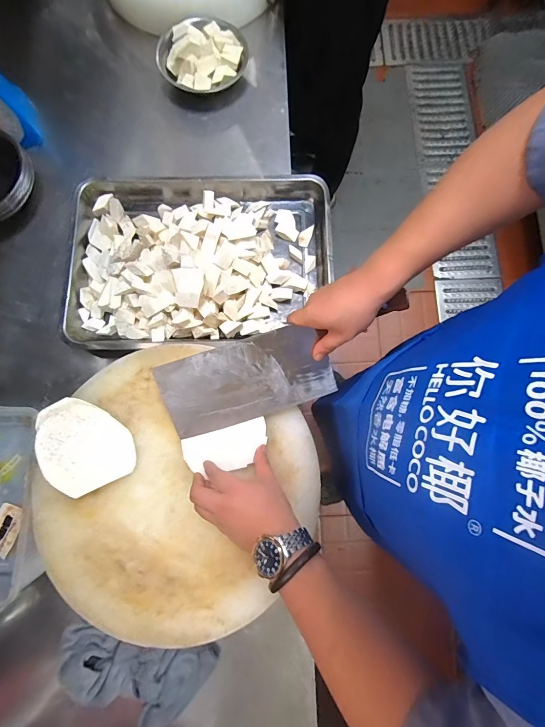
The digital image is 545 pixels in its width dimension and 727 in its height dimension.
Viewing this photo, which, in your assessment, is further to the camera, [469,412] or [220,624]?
[220,624]

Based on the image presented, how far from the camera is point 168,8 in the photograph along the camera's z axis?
0.684 metres

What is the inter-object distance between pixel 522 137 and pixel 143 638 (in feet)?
2.232

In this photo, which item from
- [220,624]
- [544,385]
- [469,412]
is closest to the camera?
[544,385]

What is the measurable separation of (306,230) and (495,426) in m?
0.511

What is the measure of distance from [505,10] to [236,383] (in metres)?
2.291

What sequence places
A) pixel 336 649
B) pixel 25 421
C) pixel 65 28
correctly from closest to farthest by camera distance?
pixel 336 649
pixel 25 421
pixel 65 28

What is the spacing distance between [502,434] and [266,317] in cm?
44.8

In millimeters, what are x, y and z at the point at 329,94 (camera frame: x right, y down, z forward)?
(162, -767, 949)

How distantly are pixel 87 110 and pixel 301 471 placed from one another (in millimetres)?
798

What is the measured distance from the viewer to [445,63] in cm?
152.1

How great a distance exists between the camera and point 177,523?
0.474 m

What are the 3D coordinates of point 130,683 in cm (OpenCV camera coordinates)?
(-20.1, 45.4, 47.2)

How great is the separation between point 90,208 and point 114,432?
0.439m

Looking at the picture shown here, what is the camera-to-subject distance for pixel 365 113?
1469 millimetres

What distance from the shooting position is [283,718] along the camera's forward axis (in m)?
0.494

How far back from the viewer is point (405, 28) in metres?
1.541

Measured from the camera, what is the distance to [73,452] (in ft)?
1.452

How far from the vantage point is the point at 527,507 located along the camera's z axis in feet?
0.639

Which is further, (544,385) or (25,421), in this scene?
(25,421)

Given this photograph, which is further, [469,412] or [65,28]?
[65,28]

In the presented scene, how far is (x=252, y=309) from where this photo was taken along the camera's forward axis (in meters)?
0.592

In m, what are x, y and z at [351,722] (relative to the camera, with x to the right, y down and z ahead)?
(0.069, 0.312, 0.289)
